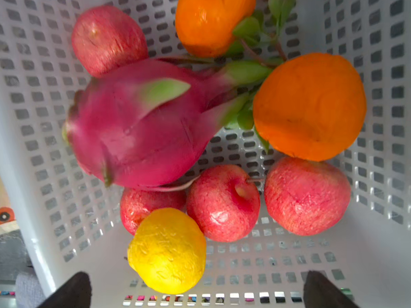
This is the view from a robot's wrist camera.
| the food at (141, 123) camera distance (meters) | 0.140 |
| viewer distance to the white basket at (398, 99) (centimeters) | 13.0 |
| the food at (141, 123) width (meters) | 0.102 |
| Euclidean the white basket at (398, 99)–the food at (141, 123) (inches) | 5.8 |
